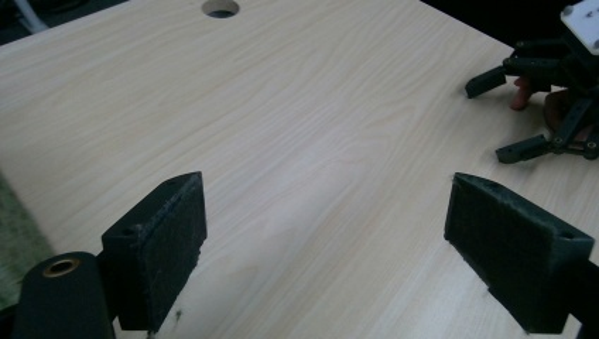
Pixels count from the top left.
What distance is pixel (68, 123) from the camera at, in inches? Pixel (68, 123) sits about 11.0 in away.
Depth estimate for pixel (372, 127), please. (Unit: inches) Close to 12.4 in.
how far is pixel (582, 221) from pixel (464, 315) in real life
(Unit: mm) Estimated: 163 mm.
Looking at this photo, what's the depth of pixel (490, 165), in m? The camera is 0.304 m from pixel (490, 165).
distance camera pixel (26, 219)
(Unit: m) About 0.224 m.
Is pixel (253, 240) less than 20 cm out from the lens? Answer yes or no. No.
